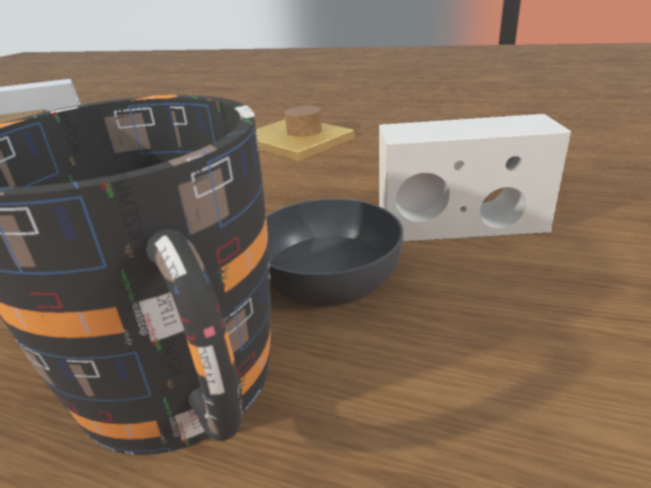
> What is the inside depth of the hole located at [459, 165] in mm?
Approx. 4mm
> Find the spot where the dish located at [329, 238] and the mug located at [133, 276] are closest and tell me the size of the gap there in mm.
Approx. 13mm
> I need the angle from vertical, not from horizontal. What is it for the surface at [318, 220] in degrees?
Approx. 17 deg
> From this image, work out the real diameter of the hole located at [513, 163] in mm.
Approx. 10mm
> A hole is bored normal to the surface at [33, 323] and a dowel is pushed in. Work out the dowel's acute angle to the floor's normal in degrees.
Approx. 87 deg
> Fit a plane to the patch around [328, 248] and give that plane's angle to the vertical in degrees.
Approx. 90 deg
